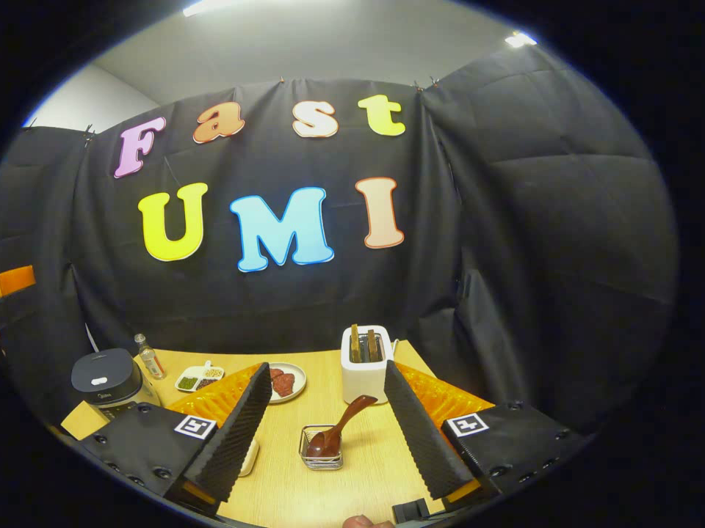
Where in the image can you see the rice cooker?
[105,378]

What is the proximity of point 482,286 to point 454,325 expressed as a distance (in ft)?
0.740

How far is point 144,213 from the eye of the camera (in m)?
0.636

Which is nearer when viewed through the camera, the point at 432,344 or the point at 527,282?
the point at 527,282

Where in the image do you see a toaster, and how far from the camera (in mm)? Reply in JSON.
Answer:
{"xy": [366, 364], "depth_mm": 475}

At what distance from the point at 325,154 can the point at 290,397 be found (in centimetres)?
96.7

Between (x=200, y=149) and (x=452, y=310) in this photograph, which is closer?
(x=200, y=149)

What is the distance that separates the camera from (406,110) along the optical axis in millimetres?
938

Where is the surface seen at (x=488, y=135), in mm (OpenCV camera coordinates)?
(552, -567, 669)

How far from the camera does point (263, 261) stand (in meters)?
0.805

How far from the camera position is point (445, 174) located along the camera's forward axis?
937 mm

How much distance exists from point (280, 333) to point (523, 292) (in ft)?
3.045

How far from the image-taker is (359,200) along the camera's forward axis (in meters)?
0.903

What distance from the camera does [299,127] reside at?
799mm

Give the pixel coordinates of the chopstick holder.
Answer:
[321,449]

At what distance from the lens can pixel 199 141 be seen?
675mm

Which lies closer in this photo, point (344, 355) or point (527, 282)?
point (344, 355)

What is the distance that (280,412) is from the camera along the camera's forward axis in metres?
0.466

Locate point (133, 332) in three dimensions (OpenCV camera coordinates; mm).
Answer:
(-974, 351, 661)

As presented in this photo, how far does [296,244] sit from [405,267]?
0.468 metres
